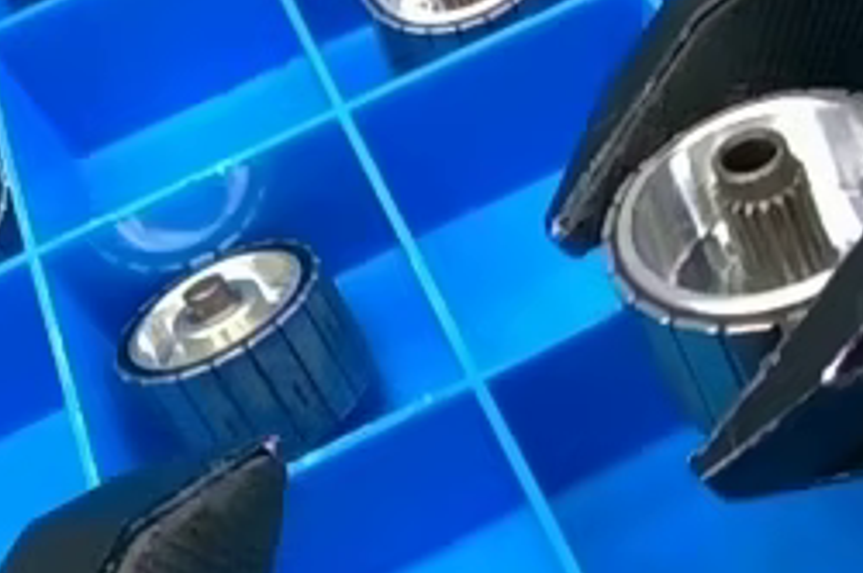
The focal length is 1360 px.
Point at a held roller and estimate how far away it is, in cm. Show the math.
Location: (771, 229)
Opposite edges: (649, 328), (849, 95)
Apparent span = √((849 - 649)² + (328 - 95)²) = 307 px
Actual span ≈ 3.7 cm
Depth = focal length · actual span / apparent span = 1360 · 3.7 / 307 = 16.4 cm
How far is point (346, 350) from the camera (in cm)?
21.6
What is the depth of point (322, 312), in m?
0.208
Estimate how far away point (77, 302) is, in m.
0.209
